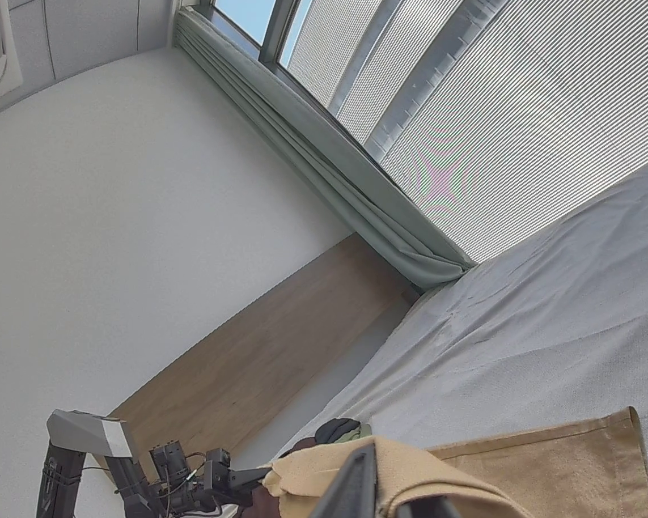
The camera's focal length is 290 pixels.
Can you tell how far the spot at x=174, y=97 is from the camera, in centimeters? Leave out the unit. 164.7
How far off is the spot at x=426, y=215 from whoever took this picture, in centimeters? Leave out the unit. 127.6
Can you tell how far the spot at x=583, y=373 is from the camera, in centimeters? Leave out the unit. 23.5
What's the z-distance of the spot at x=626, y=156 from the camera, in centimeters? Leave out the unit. 61.6
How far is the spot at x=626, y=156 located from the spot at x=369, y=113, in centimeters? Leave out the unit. 104.0
